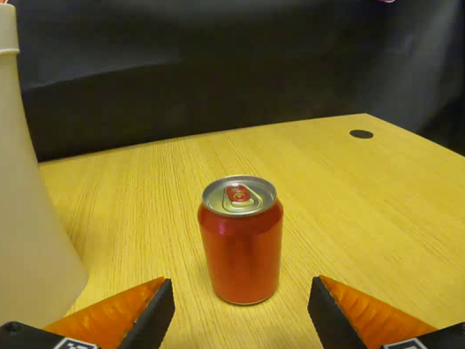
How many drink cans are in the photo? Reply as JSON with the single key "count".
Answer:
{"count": 1}
narrower than 3 centimeters, the pop can @ <242, 239>?
Answer:
No.
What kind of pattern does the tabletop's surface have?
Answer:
Light wood grain
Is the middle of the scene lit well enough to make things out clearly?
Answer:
Yes, the middle of the scene is bright enough to see clearly.
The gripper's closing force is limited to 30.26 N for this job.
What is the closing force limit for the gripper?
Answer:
30.26 N
